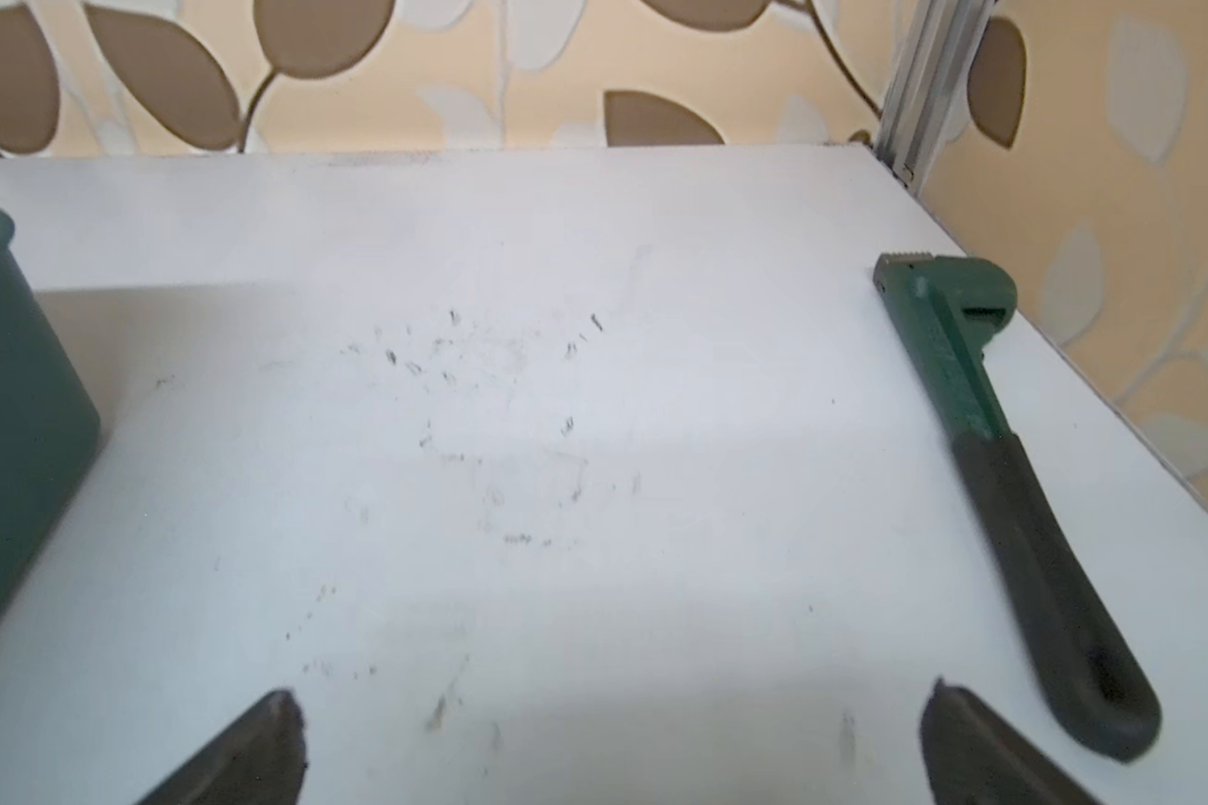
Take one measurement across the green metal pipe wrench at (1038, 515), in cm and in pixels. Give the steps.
Real size ~ 21.0 cm
Endpoints: (933, 257), (1137, 754)
Size in the image = sqrt((1137 - 933)**2 + (754 - 257)**2) = 537 px
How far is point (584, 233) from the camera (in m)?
0.37
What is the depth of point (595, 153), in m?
0.45
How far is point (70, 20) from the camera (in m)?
0.40
